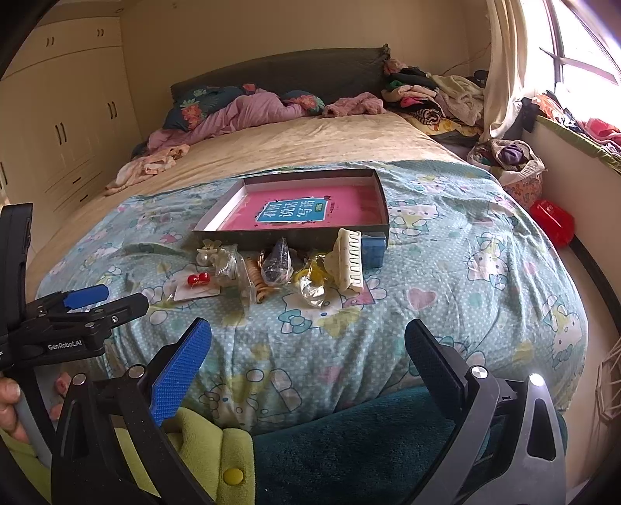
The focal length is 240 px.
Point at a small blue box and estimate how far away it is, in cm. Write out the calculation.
Location: (373, 248)
Opposite edges: (373, 232), (373, 269)
Apparent size = 269 − 232 = 37 px
Physical size ≈ 4.8 cm
Depth = focal length × physical size ÷ apparent size = 240 × 4.8 ÷ 37 = 31.1 cm
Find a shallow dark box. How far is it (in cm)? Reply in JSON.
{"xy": [294, 235], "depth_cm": 32.5}
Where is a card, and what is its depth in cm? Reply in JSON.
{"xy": [198, 292], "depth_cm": 30.4}
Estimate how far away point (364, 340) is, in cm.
22.9
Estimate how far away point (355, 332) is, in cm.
23.5
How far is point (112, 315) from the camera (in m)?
0.120
